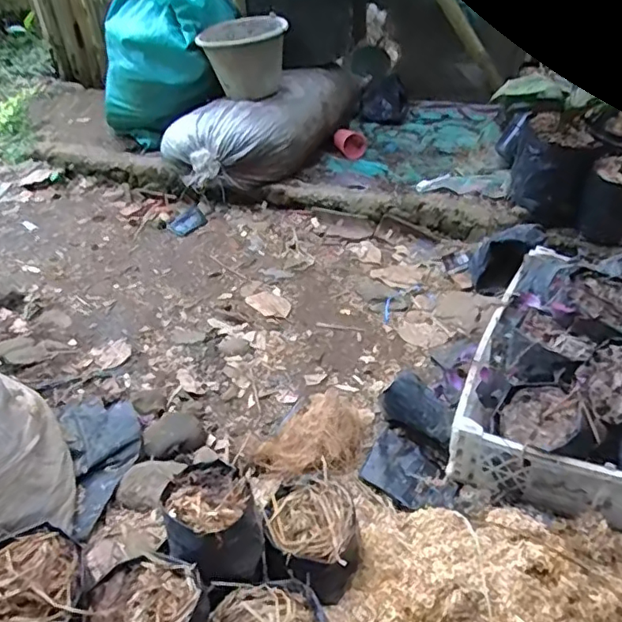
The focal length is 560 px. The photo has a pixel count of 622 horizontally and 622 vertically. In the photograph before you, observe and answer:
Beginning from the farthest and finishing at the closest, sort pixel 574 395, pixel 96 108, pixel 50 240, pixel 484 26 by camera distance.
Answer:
pixel 96 108 → pixel 484 26 → pixel 50 240 → pixel 574 395

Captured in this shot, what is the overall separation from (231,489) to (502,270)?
0.818 m

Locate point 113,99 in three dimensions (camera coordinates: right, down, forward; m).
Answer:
(-0.599, -0.642, 1.725)

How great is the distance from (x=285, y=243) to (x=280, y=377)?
50.7 cm

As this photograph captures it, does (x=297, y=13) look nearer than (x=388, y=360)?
No

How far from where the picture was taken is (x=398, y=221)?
4.709 feet

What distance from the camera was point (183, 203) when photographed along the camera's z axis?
1.620m

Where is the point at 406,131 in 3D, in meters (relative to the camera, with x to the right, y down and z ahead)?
(0.305, -0.572, 1.802)

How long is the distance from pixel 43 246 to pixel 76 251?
9.3 centimetres

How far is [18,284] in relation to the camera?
4.369 ft

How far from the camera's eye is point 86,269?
1.385m

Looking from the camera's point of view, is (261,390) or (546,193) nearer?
(261,390)

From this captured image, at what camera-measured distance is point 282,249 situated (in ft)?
4.688

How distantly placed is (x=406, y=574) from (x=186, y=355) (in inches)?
24.08

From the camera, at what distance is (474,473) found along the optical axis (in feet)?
2.620

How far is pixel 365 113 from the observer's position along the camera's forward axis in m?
1.893

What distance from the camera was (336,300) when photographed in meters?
1.257

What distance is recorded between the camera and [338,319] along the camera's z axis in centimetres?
119.7

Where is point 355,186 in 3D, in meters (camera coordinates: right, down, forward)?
(0.120, -0.337, 1.534)

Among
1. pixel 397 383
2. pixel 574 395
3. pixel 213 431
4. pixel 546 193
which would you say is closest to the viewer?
pixel 574 395

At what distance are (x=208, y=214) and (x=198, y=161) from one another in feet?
0.512

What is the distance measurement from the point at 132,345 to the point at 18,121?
1478 millimetres

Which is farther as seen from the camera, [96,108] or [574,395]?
[96,108]
